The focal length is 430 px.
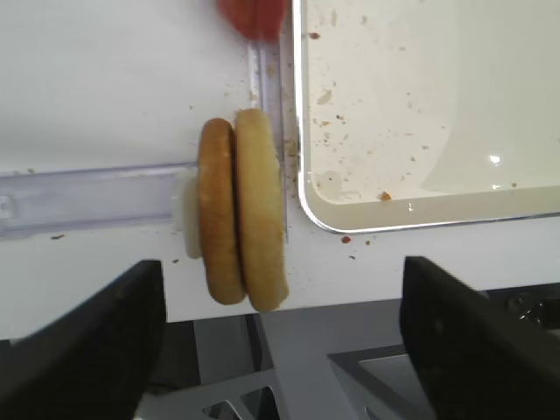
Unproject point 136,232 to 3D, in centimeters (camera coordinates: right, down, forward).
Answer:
(-8.6, 2.5, 25.4)

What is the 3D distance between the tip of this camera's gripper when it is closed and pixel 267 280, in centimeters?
4.5

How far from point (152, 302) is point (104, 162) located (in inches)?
6.02

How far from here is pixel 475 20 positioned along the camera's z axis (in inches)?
9.49

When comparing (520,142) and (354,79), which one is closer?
(354,79)

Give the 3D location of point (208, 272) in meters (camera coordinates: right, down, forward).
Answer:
(-0.028, 0.032, 0.167)

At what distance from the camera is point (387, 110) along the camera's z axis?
0.819ft

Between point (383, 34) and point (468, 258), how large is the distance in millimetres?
155

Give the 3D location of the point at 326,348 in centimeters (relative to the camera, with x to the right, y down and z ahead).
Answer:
(5.5, 19.1, 51.7)

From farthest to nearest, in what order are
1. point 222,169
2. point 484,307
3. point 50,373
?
point 222,169
point 484,307
point 50,373

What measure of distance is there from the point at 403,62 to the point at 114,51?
157 mm

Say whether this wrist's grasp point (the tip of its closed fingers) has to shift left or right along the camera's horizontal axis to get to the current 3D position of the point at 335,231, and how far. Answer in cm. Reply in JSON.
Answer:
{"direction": "right", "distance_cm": 3.0}

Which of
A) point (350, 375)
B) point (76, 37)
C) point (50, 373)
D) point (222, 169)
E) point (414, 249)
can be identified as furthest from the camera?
point (350, 375)

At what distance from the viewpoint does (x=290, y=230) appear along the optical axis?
26.5cm

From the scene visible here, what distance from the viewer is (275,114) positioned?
24.4cm

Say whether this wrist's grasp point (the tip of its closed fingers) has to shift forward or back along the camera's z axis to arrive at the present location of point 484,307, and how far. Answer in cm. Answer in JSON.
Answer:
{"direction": "back", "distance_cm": 3.3}

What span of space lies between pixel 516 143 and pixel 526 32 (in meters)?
0.06

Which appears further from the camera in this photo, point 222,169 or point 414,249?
point 414,249

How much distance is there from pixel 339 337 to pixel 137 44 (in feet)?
1.38

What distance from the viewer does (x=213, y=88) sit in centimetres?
23.6

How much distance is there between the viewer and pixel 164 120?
0.24 metres

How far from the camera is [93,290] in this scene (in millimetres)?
261

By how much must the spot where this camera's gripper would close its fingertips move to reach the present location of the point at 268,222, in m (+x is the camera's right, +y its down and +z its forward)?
(-0.006, -0.016, 0.037)

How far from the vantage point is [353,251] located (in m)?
0.28

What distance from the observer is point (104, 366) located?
0.08 m

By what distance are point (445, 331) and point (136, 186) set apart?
7.70 inches

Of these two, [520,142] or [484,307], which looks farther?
[520,142]
